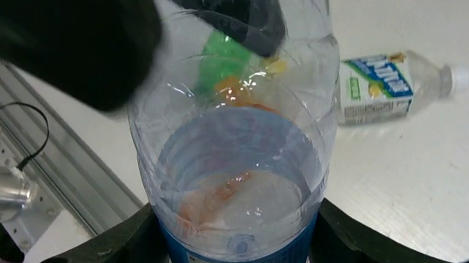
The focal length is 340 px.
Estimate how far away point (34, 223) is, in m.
0.479
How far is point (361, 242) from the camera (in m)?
0.088
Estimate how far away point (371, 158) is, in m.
0.386
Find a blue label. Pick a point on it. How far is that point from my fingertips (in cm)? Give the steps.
Where the fingertips would meet: at (238, 199), depth ≈ 14.9 cm
Blue label: at (379, 70), depth ≈ 34.3 cm
Forward = object depth − fingertip depth = 34.3 − 14.9 = 19.4 cm
Right of the fingertips ≈ 14.3 cm
Down from the fingertips ≈ -10.2 cm
Distance = √(forward² + right² + down²) = √(19.4² + 14.3² + (-10.2)²) = 26.2 cm
